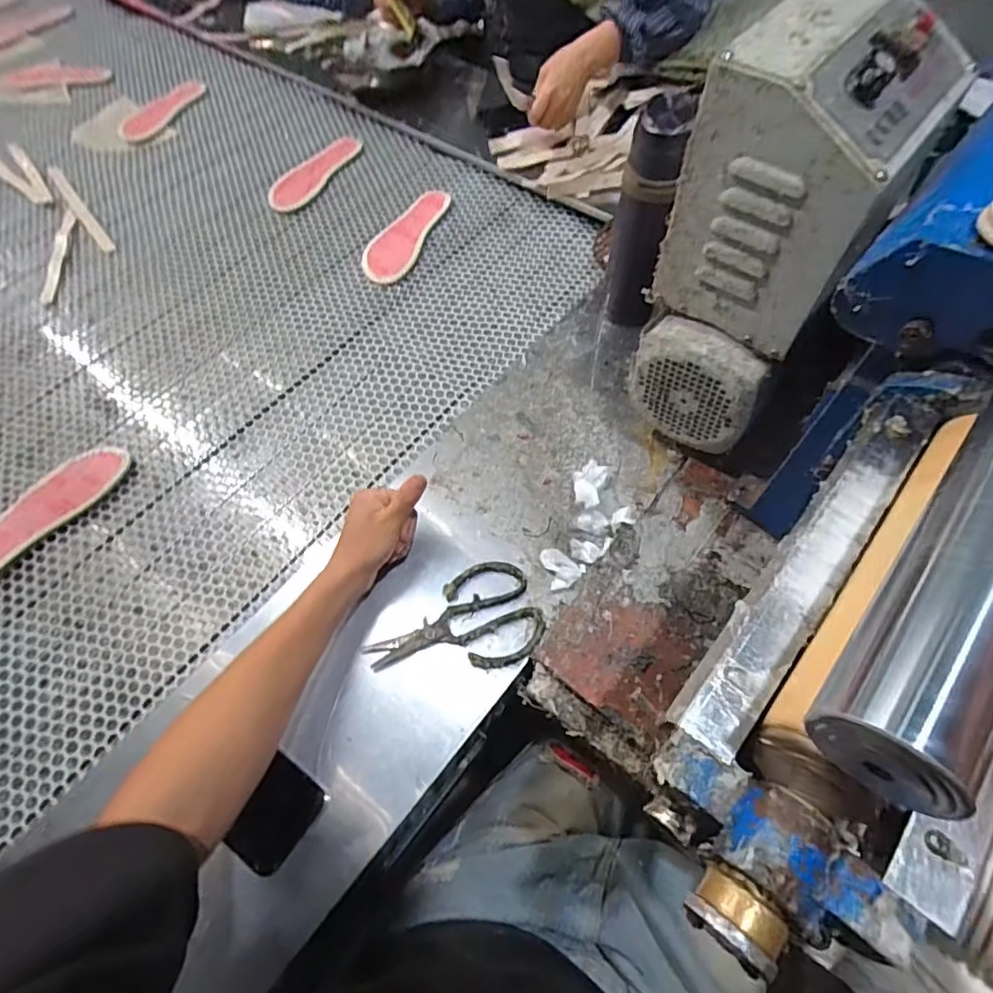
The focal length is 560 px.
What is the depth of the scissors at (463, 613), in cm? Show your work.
Opposite edges: (374, 671), (523, 573)
True span across the view ≈ 17.9 cm
Span in pixels = √((523 - 374)² + (671 - 573)²) = 178 px
Distance from the camera = focal length · true span / span in pixels = 560 · 17.9 / 178 = 56.3 cm
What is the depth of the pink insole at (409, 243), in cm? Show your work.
Opposite edges: (367, 278), (450, 195)
True span across the view ≈ 18.9 cm
Span in pixels = √((450 - 367)² + (278 - 195)²) = 117 px
Distance from the camera = focal length · true span / span in pixels = 560 · 18.9 / 117 = 90.5 cm
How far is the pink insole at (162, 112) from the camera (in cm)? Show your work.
Opposite edges: (123, 139), (202, 83)
True span across the view ≈ 18.5 cm
Span in pixels = √((202 - 123)² + (139 - 83)²) = 97 px
Distance from the camera = focal length · true span / span in pixels = 560 · 18.5 / 97 = 106.8 cm
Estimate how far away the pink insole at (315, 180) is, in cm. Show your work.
Opposite edges: (270, 207), (361, 141)
True span across the view ≈ 19.8 cm
Span in pixels = √((361 - 270)² + (207 - 141)²) = 112 px
Distance from the camera = focal length · true span / span in pixels = 560 · 19.8 / 112 = 99.0 cm
